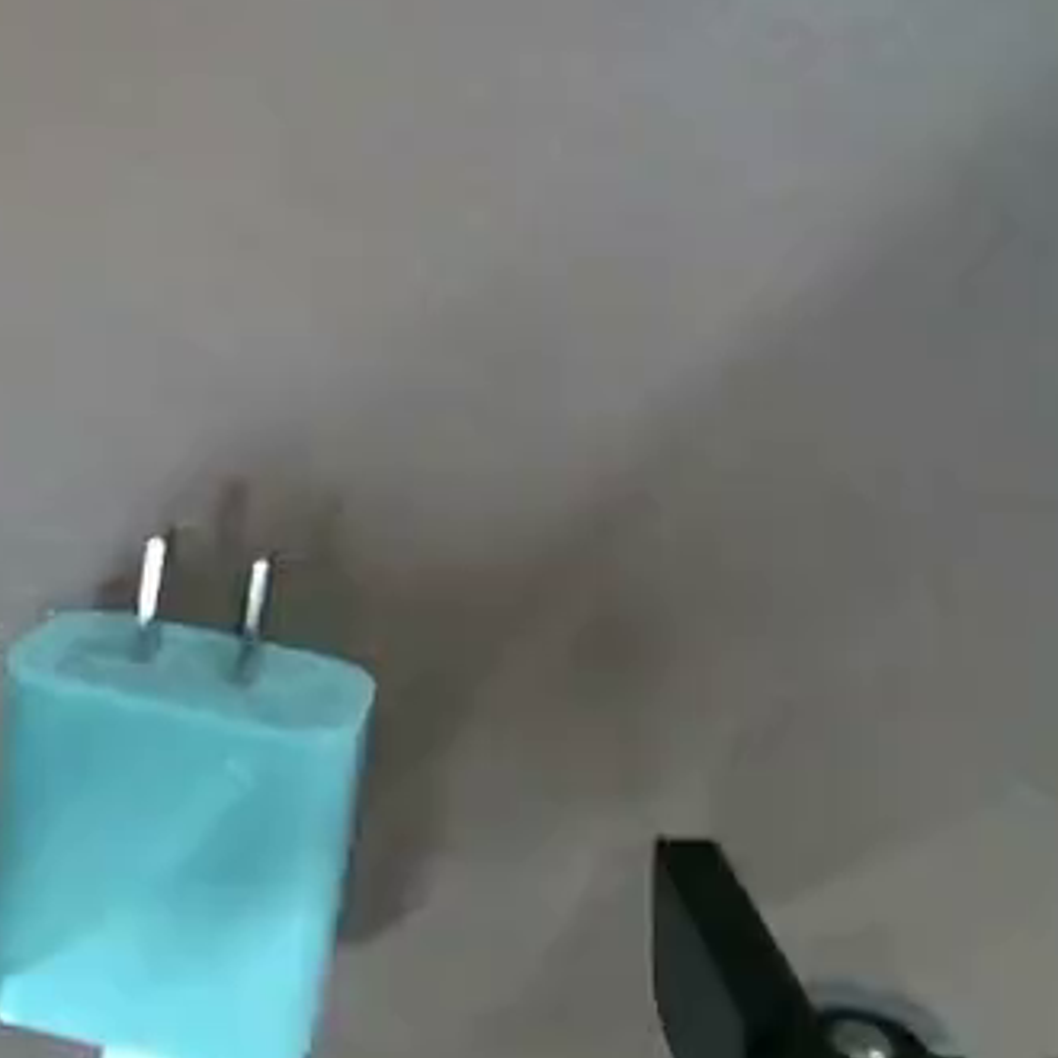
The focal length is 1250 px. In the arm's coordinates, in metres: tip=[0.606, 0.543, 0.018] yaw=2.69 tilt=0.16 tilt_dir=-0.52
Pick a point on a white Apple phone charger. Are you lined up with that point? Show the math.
White Apple phone charger: at (177, 844)
Spot straight below the gripper: (298, 850)
Error right in the picture ~ -0.010 m
Error up in the picture ~ 0.010 m
Picture right, in the arm's axes = (cos(yaw), sin(yaw)) = (cos(2.69), sin(2.69)) = (-0.900, 0.436)
Picture up, in the arm's axes = (-sin(yaw), cos(yaw)) = (-0.436, -0.900)
Move = error right * picture right + error up * picture up = -0.010 * (-0.900, 0.436) + 0.010 * (-0.436, -0.900) = (0.005, -0.013) m
Goal = tip + move = (0.606, 0.543) + (0.005, -0.013) = (0.611, 0.530) m
Distance to move = sqrt(0.005**2 + (-0.013)**2) = 0.014 m
Lined up (within 0.02 m)? 0.014 < 0.02, so yes
